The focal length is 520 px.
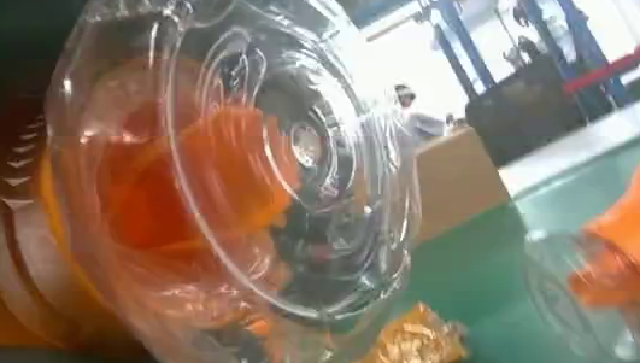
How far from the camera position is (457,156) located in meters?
0.789

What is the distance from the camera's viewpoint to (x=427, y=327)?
37.8 cm

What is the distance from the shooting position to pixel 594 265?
0.792ft

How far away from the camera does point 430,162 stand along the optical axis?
2.588 ft
